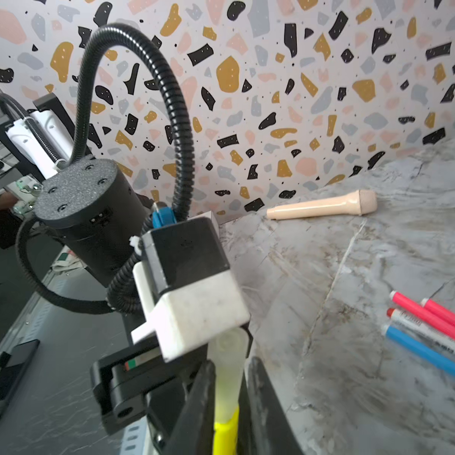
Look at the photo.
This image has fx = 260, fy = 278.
Question: Which way is the white pen seen at (400, 318), left or right of the gripper jaws?
Answer: right

Question: What distance along the pointing axis separates the jaws from the white pen seen at (400, 318) (cm)? Leave out the unit.
Answer: 20.0

